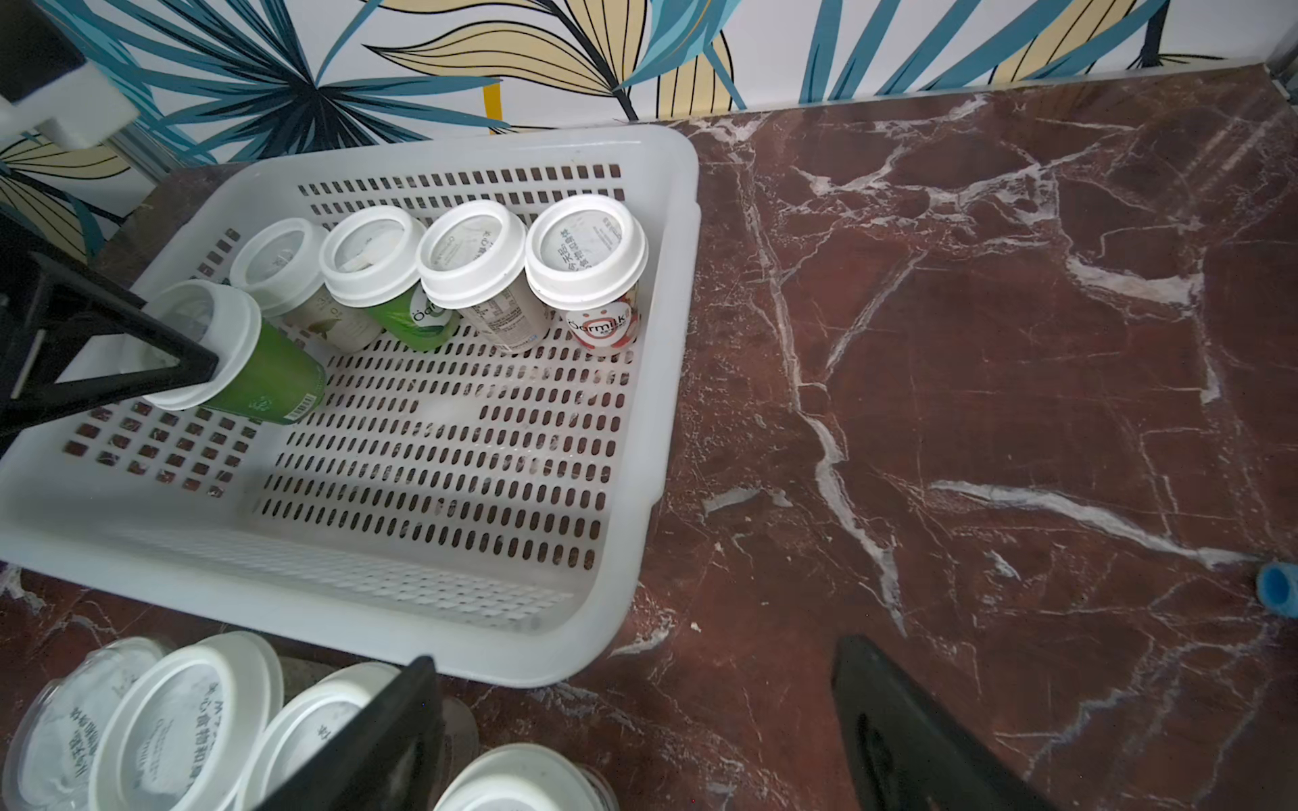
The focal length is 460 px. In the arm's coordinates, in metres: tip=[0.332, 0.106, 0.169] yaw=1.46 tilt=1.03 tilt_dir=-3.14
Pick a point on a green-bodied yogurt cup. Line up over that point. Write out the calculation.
Green-bodied yogurt cup: at (278, 376)
Spot straight below the gripper: (698, 684)
Offset right in the picture ~ -0.243 m
Offset up in the picture ~ 0.149 m
Picture right, in the arm's axes = (cos(yaw), sin(yaw)) = (cos(1.46), sin(1.46)) = (0.111, 0.994)
Picture up, in the arm's axes = (-sin(yaw), cos(yaw)) = (-0.994, 0.111)
Move = offset right * picture right + offset up * picture up = -0.243 * (0.111, 0.994) + 0.149 * (-0.994, 0.111) = (-0.175, -0.225) m
New position = tip + move = (0.332, 0.106) + (-0.175, -0.225) = (0.157, -0.119) m
Length of the move = sqrt((-0.175)**2 + (-0.225)**2) = 0.285 m
Lined up to begin with (within 0.02 m)? 0.285 >= 0.02, so no
